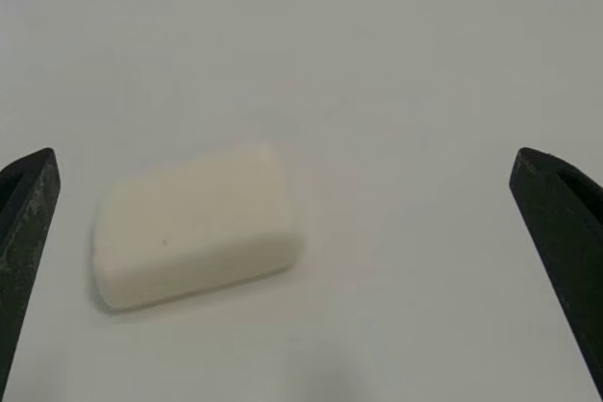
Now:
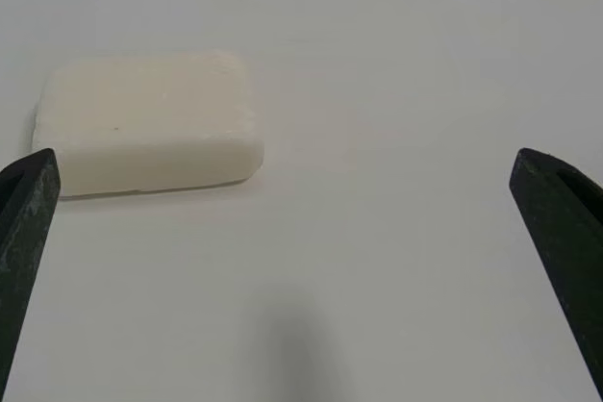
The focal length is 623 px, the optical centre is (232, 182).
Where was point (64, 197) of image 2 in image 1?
[122, 306]
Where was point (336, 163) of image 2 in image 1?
[375, 234]
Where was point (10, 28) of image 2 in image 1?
[62, 145]
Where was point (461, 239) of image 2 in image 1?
[507, 297]
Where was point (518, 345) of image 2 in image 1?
out of view
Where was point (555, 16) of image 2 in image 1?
[579, 36]
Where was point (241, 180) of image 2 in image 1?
[287, 267]
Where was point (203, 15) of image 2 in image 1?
[233, 100]
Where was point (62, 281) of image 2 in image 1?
[136, 392]
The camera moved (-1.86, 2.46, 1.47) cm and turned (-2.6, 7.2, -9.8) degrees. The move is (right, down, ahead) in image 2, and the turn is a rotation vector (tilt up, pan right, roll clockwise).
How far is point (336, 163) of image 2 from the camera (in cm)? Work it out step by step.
Same point in image 1: (375, 234)
Lens distortion: small
Corrected for the turn = (375, 234) rotated by (2.6, -7.2, 9.8) degrees = (286, 221)
Disparity in y = 221 - 163 = 58 px
Pixels from centre = 221 - 182 = 39 px
Depth = (focal length * move down - pixels from centre * move ahead) / disparity = (623 * 2.46 - 39 * 1.47) / 58 = (1532.58 - 57.33) / 58 = 1475.25 / 58 = 25.4 cm
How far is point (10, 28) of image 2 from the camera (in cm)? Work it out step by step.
Same point in image 1: (62, 145)
Lens distortion: small
Corrected for the turn = (62, 145) rotated by (2.6, -7.2, 9.8) degrees = (-14, 78)
Disparity in y = 78 - 28 = 50 px
Pixels from centre = 78 - 182 = -104 px
Depth = (focal length * move down - pixels from centre * move ahead) / disparity = (623 * 2.46 - (-104) * 1.47) / 50 = (1532.58 - (-152.88)) / 50 = 1685.46 / 50 = 33.7 cm
